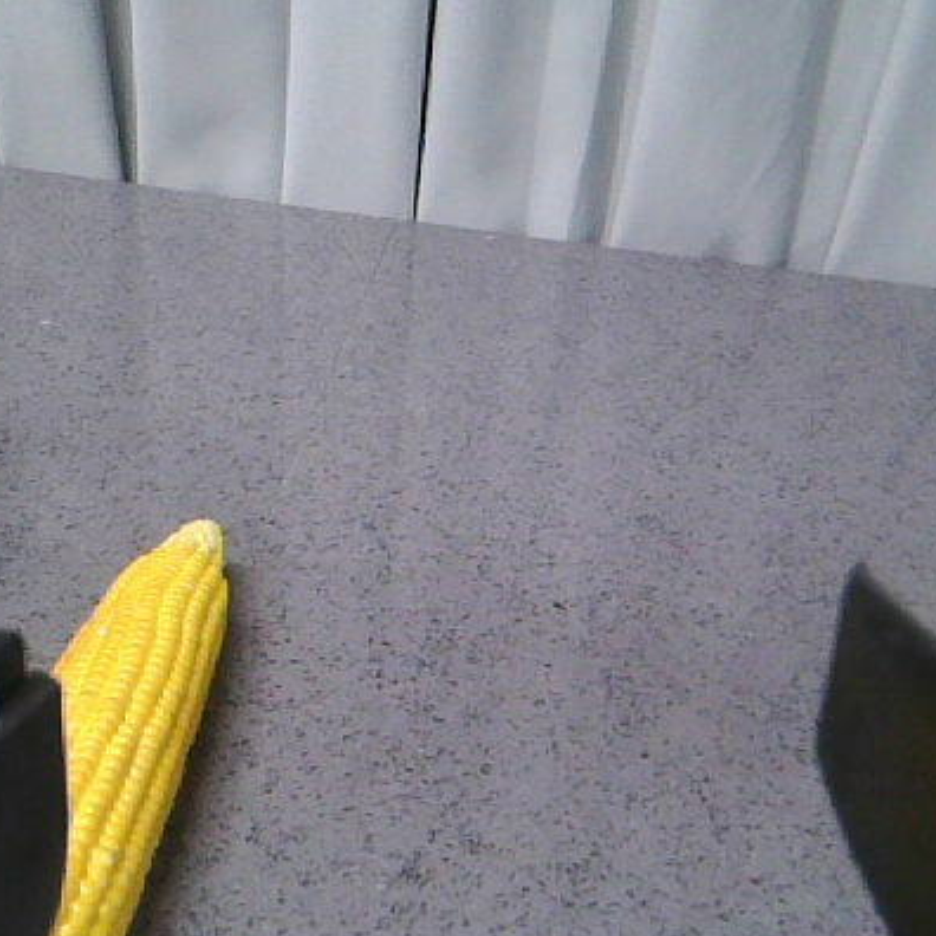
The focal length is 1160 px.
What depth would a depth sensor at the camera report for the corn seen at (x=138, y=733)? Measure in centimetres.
33
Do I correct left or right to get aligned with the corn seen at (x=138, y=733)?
left
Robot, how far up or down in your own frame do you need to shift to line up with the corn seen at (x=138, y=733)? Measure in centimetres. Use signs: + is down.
+14
